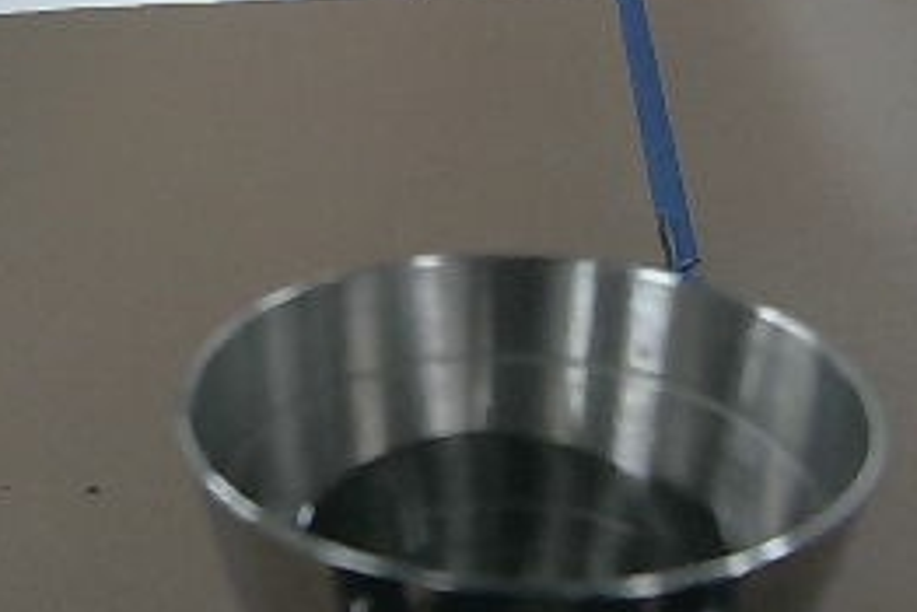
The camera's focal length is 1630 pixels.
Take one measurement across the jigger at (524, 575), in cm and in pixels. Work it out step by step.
Physical span ≈ 4.0 cm
Opposite edges: (229, 575), (834, 575)
Apparent span = 834 - 229 = 605 px
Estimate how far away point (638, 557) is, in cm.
13.2
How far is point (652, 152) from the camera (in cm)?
51.7
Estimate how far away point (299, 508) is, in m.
0.127
